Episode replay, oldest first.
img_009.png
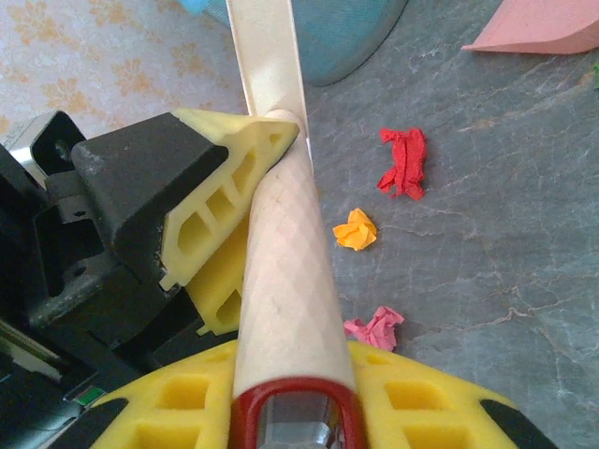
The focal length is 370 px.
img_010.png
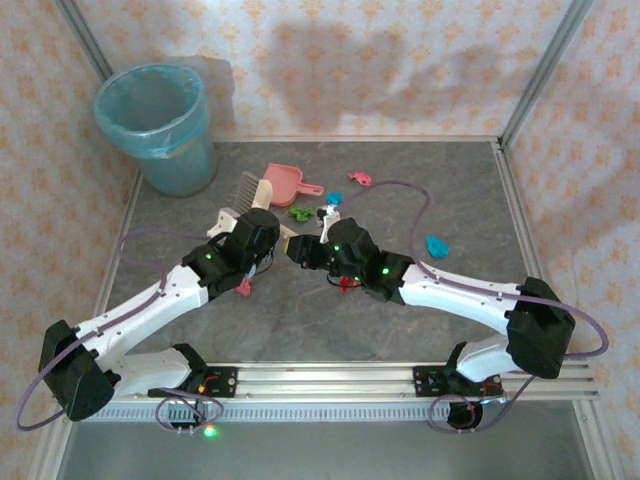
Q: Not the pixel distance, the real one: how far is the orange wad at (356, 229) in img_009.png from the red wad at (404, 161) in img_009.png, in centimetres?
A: 8.4
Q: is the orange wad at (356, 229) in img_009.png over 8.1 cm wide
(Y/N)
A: N
